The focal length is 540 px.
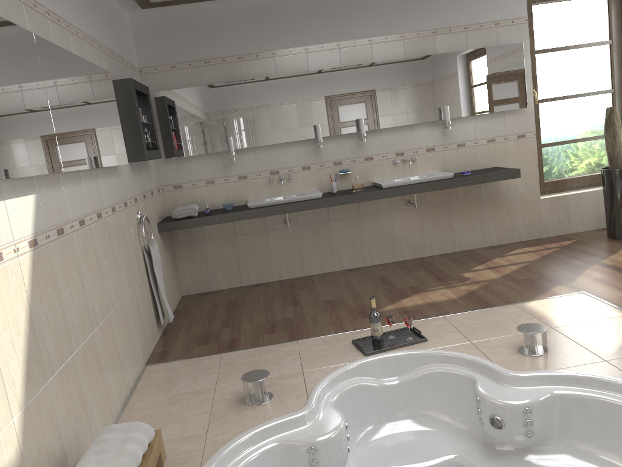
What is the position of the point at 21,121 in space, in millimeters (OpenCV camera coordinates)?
(-1105, -426, 2056)

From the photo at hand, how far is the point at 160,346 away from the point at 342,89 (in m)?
2.75

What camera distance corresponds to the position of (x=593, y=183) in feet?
18.2

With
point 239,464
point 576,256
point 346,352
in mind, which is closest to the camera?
point 239,464

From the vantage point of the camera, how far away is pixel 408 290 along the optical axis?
433 centimetres

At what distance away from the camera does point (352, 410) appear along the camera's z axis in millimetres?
2964

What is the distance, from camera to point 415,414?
3.08 metres

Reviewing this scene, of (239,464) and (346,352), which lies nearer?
(239,464)

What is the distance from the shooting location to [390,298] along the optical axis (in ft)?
13.8

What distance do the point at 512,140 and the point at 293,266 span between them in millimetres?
2457

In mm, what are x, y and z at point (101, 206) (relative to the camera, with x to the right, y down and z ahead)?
(-1221, -158, 3143)

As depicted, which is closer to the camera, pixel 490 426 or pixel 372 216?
pixel 490 426

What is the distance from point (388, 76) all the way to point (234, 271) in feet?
7.66

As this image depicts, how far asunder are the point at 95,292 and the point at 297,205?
2.17 metres

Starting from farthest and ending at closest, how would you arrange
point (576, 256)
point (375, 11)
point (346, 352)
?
point (375, 11) → point (576, 256) → point (346, 352)

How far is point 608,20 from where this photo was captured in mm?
5337

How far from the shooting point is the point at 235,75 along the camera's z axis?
4.91 m

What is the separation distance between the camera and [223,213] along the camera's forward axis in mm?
4605

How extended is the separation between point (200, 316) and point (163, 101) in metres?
1.94

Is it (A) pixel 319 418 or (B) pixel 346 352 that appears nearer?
(A) pixel 319 418

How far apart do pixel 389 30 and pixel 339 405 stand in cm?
355

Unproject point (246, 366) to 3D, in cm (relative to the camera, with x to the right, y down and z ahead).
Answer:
(-39, 81, 328)

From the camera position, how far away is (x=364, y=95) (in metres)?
4.96
